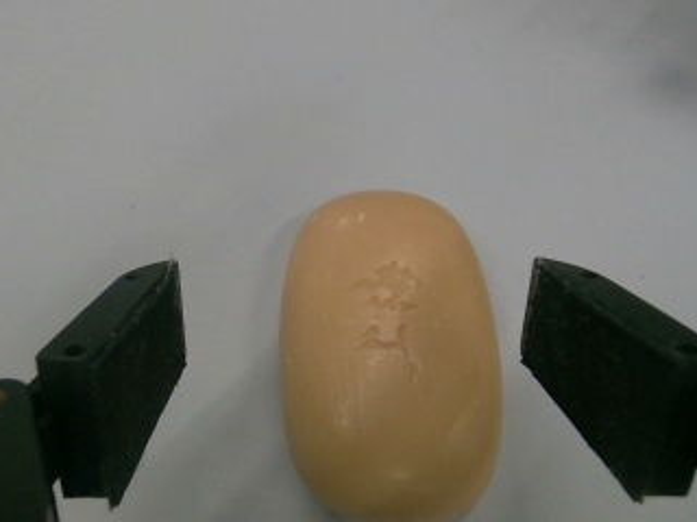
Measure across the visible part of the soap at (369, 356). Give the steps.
True span ≈ 5.8 cm
Edges: (282, 356), (497, 356)
Apparent span = 497 - 282 = 215 px
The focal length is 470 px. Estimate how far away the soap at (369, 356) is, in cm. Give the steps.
Distance = focal length * true span / apparent span = 470 * 5.8 / 215 = 12.7 cm
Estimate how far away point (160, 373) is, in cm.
8.6
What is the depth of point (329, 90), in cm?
19.3
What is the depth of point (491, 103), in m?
0.19
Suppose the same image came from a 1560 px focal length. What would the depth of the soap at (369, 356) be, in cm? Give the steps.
Distance = focal length * true span / apparent span = 1560 * 5.8 / 215 = 42.1 cm
